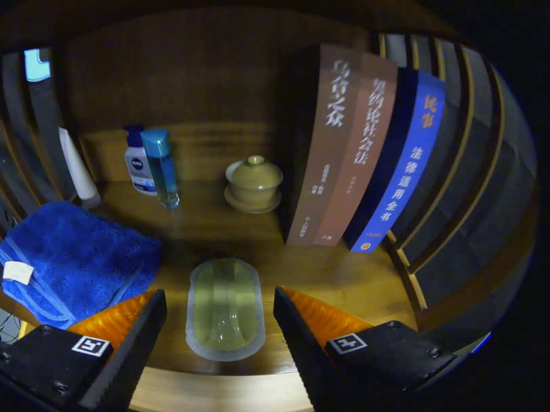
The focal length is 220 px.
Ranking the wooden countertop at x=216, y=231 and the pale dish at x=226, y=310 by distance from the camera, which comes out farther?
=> the wooden countertop
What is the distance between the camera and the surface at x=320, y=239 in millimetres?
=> 280 millimeters
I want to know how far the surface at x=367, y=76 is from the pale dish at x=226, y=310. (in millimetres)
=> 243 millimeters
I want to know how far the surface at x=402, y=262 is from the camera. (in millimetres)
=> 259 millimeters
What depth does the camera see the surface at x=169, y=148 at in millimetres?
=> 248 millimeters
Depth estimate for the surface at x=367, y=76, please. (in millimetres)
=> 142 millimeters
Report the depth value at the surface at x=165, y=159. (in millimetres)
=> 249 millimeters
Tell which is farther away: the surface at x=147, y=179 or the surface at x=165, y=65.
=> the surface at x=147, y=179
